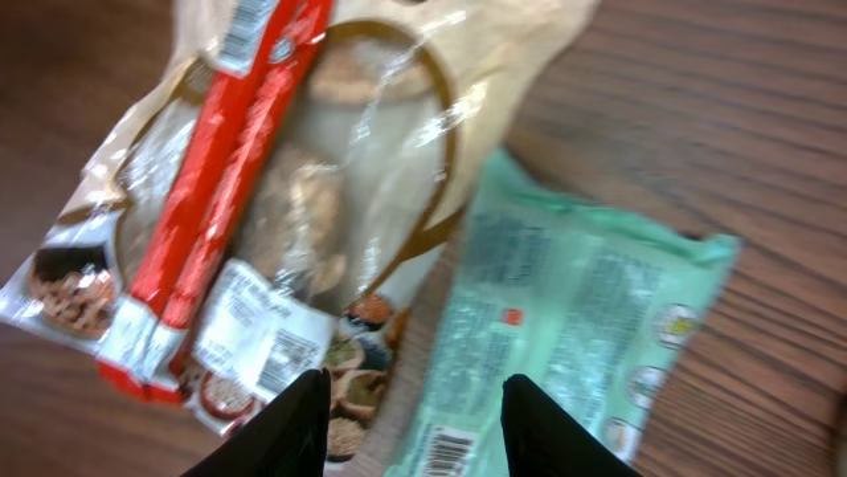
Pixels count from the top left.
To aim the arm at the green packet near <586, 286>, jog it 49 mm to the right and 5 mm up.
To be in line with the barcode near <242, 41>, the fingertips should slide 57 mm to the left.
Judging by the wrist camera, the tool tip reaches alignment with the barcode near <242, 41> by moving up.
The barcode near <242, 41> lies ahead of the gripper tips, along the gripper axis, by 77 mm.
The forward offset of the green packet from the gripper's fingertips along the approach axis is 37 mm.
